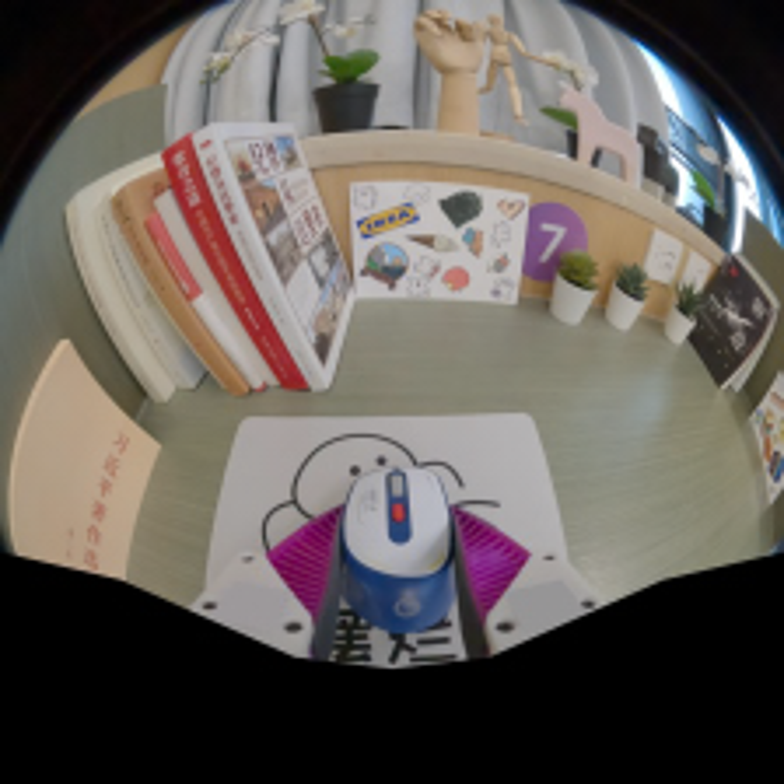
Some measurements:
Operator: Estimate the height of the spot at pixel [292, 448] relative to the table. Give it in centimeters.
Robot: It's 0.0 cm up.
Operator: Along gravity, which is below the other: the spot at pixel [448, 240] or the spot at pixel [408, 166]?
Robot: It's the spot at pixel [448, 240].
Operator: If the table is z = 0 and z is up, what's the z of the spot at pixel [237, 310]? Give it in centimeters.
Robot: Its height is 9.1 cm.
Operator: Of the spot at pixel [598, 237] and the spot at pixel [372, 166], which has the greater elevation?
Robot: It's the spot at pixel [372, 166].
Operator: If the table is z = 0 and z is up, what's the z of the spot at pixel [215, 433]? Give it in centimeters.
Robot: Its height is 0.0 cm.
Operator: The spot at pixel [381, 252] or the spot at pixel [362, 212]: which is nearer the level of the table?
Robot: It's the spot at pixel [381, 252].
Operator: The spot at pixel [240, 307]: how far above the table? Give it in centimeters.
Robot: Its height is 9.3 cm.
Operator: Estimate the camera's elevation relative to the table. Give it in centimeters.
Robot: The camera is at 20.8 cm.
